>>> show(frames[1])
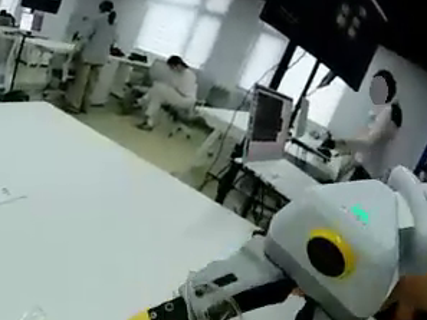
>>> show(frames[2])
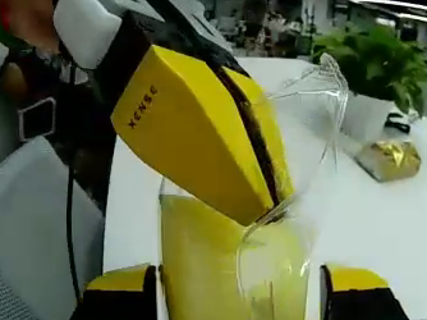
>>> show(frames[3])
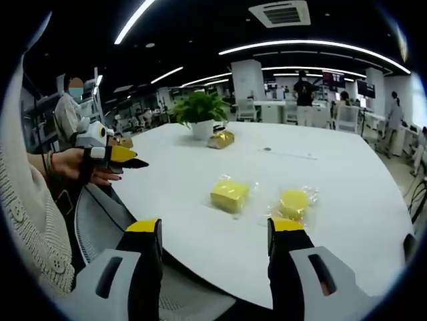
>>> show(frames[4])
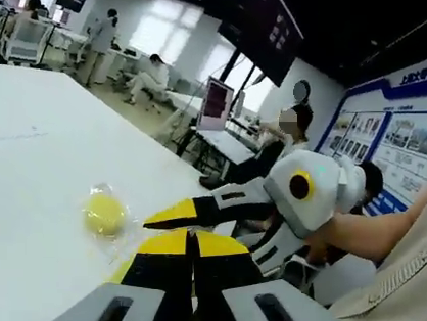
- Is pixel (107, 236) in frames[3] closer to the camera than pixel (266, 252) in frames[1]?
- No
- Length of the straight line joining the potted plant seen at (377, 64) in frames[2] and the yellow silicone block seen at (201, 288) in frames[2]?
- 663mm
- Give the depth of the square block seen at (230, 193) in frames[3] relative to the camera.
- 350mm
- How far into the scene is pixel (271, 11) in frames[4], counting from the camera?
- 786mm
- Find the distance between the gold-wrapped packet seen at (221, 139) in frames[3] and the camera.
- 748mm
